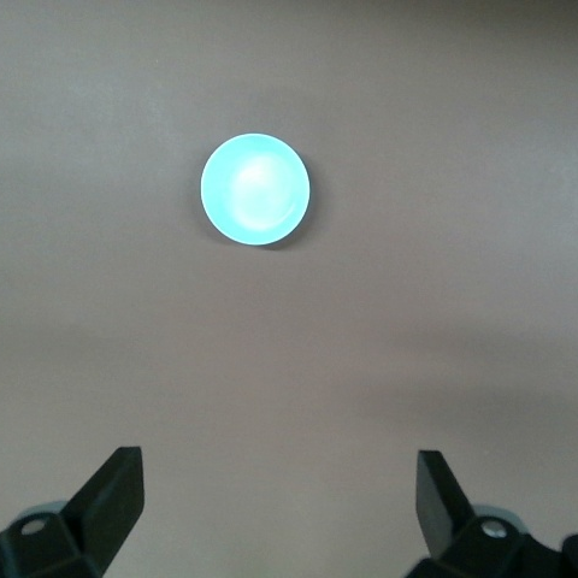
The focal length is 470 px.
Relative to my fingers, the blue bowl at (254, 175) is on my left.
In the gripper's forward direction, the gap from the tips to the blue bowl measures 39.8 cm.
Looking through the wrist camera, the vertical separation between the gripper's forward line and the blue bowl is 14.9 cm up.
